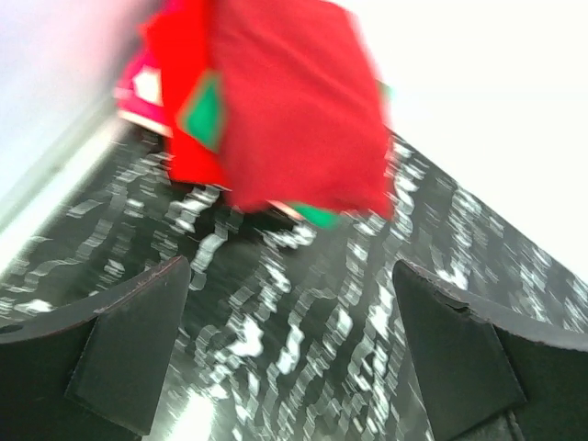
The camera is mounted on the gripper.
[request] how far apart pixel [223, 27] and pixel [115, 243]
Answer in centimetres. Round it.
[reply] 24
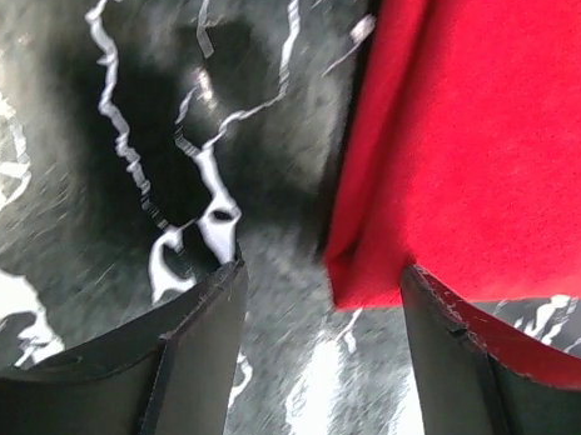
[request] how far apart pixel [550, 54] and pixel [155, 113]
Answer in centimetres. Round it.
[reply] 11
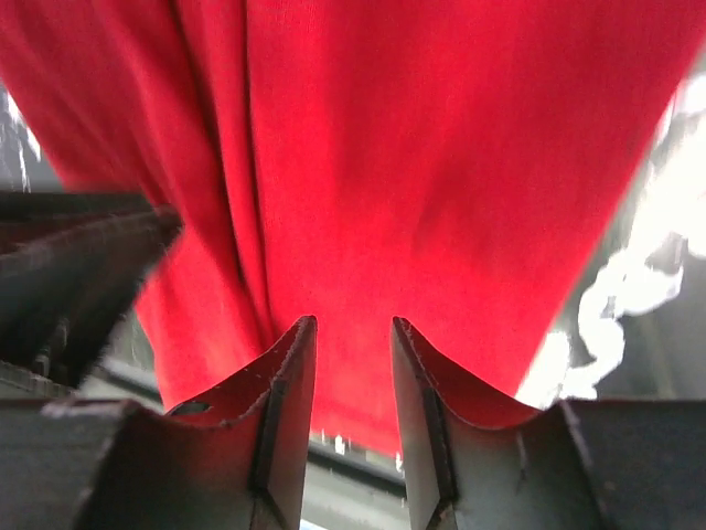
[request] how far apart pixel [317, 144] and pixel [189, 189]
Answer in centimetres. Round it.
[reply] 6
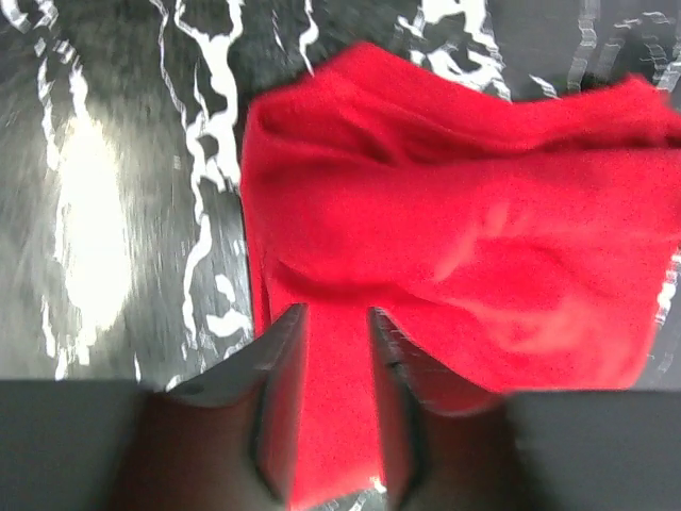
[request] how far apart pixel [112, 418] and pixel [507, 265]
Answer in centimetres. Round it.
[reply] 22
